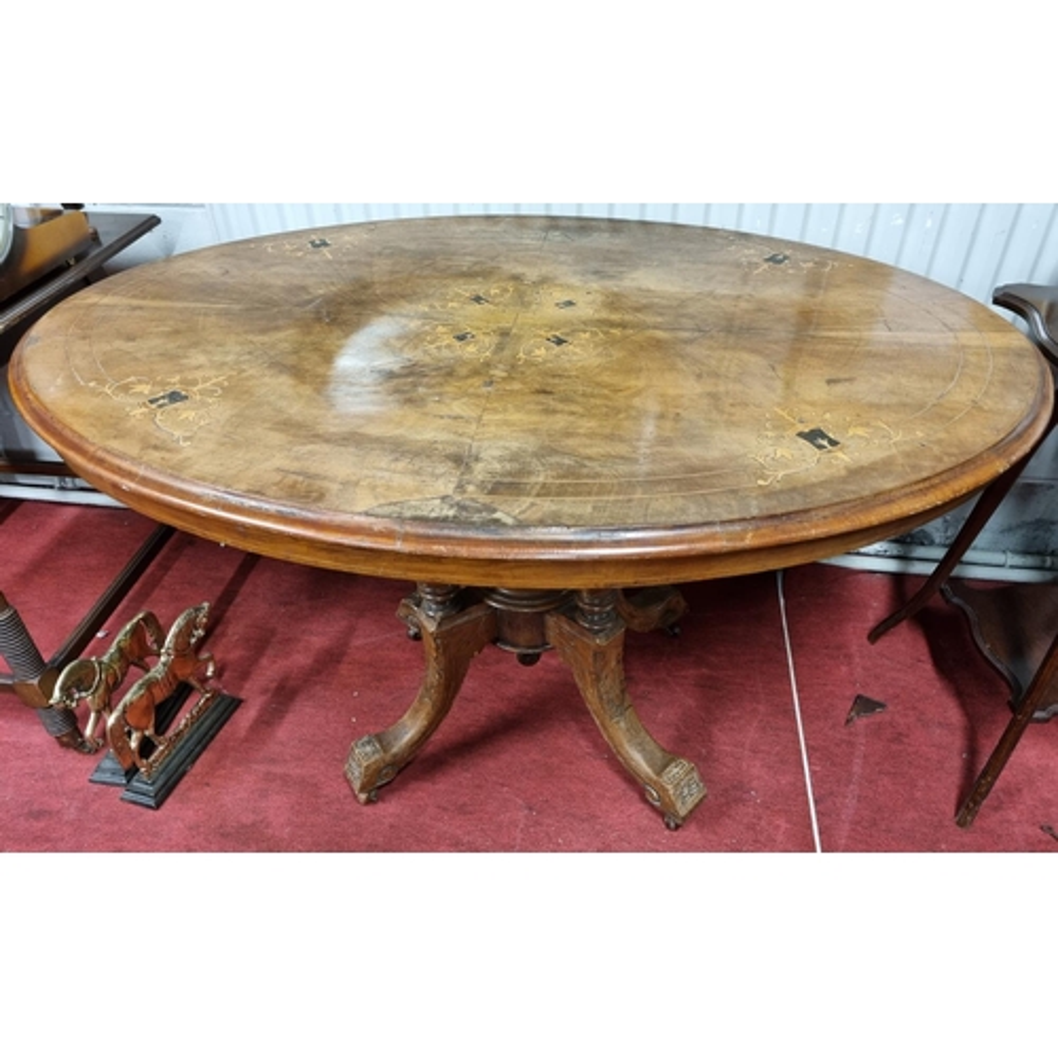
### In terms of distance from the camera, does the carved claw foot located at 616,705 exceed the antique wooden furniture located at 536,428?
Yes.

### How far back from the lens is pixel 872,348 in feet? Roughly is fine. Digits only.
5

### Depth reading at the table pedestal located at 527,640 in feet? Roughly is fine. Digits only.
6

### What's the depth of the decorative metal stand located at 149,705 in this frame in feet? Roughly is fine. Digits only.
6

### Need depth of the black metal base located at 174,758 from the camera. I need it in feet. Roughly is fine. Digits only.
6

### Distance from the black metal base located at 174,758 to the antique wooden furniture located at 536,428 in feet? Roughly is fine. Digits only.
3

